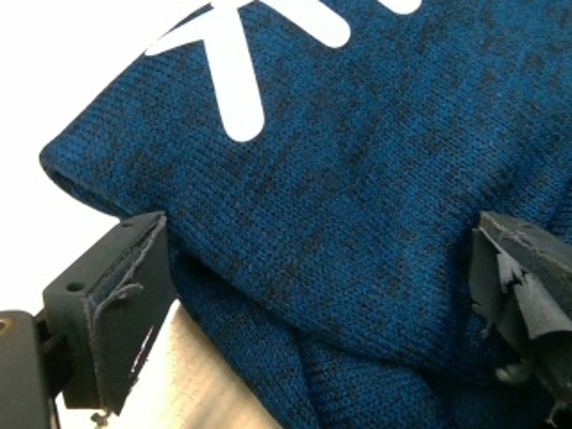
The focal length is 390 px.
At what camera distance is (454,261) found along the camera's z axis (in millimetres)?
96

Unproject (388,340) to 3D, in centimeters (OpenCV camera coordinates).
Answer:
(2.3, 2.9, 8.8)

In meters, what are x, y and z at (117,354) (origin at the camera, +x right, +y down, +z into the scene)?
(-0.032, 0.026, 0.072)

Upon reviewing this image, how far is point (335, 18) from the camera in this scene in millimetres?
130

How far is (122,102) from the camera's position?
11.6 cm

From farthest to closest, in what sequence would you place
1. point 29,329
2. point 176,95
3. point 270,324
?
1. point 176,95
2. point 270,324
3. point 29,329

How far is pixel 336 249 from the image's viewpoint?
99 mm

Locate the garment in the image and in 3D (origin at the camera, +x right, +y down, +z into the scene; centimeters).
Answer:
[353,195], at (2.0, -0.5, 11.4)

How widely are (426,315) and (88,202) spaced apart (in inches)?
3.54

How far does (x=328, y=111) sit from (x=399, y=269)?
5.5 centimetres

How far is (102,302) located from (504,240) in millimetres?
81

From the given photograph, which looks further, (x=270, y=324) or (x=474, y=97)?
(x=474, y=97)

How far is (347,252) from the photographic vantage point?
0.095m

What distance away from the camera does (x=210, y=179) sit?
0.374 feet

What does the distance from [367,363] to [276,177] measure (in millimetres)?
56

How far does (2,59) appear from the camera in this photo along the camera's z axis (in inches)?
6.00

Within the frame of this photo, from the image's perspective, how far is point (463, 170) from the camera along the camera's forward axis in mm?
97

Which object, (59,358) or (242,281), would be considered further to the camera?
(242,281)
